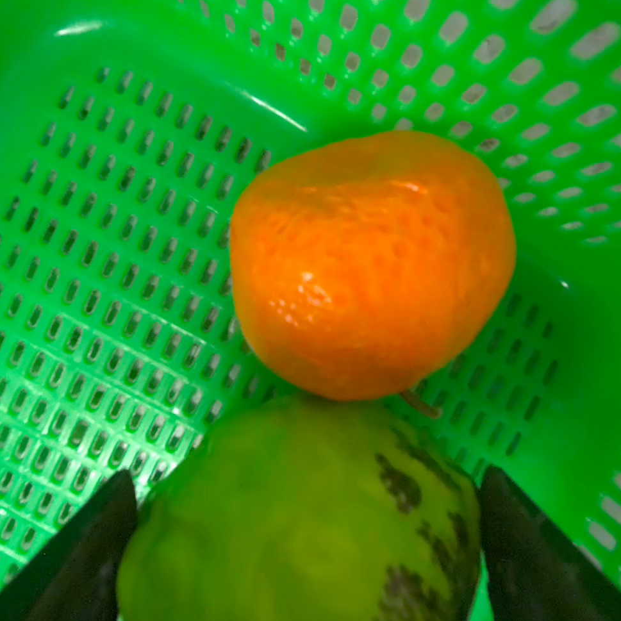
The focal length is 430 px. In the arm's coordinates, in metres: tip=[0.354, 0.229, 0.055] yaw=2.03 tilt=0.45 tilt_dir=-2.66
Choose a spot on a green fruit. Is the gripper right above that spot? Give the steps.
Green fruit: pixel (300, 526)
Spot straight below the gripper: (310, 493)
Offset right in the image ≈ -0.002 m
Offset up in the image ≈ 0.008 m (as if seen from straight overhead; perspective puts the point's pixel below the landing spot)
Image right, in the arm's axes = (cos(yaw), sin(yaw)) = (cos(2.03), sin(2.03)) = (-0.443, 0.896)
Image up, in the arm's axes = (-sin(yaw), cos(yaw)) = (-0.896, -0.443)
Move = offset right × image right + offset up × image up = -0.002 × (-0.443, 0.896) + 0.008 × (-0.896, -0.443) = (-0.006, -0.005) m
Target = tip + move = (0.354, 0.229) + (-0.006, -0.005) = (0.348, 0.224) m
Length of the move = √((-0.006)² + (-0.005)²) = 0.008 m
Lined up (within 0.02 m)? 0.008 < 0.02, so yes
